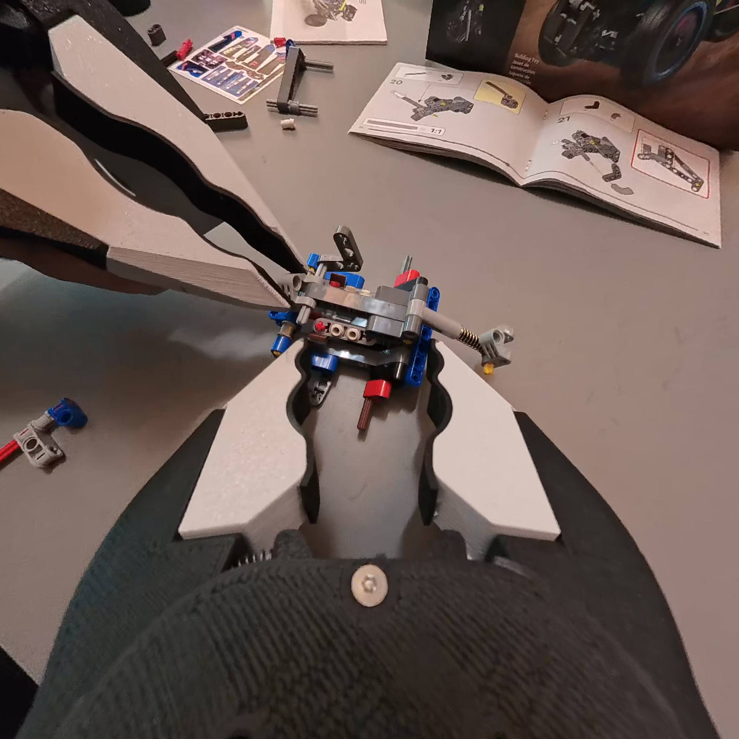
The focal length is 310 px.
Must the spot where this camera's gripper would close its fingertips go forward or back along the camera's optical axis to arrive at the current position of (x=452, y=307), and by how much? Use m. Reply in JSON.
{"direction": "forward", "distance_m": 0.031}

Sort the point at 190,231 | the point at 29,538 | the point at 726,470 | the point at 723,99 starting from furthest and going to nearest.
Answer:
the point at 723,99 → the point at 726,470 → the point at 29,538 → the point at 190,231

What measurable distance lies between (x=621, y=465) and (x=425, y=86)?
0.31 meters

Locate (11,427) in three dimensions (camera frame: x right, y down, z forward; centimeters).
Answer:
(-17.3, 2.8, 15.0)

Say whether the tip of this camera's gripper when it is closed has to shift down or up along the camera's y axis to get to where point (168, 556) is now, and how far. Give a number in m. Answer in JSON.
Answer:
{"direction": "down", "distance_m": 0.049}

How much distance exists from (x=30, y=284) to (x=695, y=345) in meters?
0.39

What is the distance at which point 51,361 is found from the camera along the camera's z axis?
0.16 m

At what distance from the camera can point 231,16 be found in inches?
11.39

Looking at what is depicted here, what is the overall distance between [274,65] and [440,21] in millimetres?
140

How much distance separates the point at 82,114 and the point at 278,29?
290 mm

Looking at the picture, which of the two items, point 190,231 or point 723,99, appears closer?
point 190,231

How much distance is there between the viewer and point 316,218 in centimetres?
20.5

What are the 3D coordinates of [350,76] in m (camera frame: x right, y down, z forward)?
(-0.016, -0.247, 0.262)

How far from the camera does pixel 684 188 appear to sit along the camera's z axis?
0.728 ft

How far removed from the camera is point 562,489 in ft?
0.23

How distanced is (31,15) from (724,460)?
32.1 cm

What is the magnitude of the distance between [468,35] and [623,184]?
0.17 meters

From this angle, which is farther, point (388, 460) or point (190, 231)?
point (388, 460)

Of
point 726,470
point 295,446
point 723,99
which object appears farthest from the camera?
point 723,99

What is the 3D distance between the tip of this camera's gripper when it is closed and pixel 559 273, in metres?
0.14

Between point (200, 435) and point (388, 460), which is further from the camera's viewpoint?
point (388, 460)

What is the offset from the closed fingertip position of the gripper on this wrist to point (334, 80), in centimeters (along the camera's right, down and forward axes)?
(-3.0, -22.8, 10.7)

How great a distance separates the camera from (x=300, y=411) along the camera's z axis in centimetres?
10.4

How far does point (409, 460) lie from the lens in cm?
15.2

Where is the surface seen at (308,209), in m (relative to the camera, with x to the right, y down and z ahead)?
(-0.041, -0.107, 0.207)

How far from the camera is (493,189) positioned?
0.22 m

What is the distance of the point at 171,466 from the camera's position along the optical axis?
7.3 centimetres
